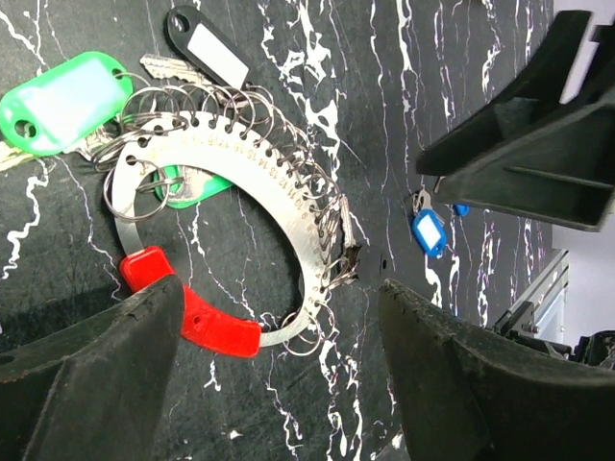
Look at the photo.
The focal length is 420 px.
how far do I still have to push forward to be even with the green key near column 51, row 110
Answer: 3.3 cm
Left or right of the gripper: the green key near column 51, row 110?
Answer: left
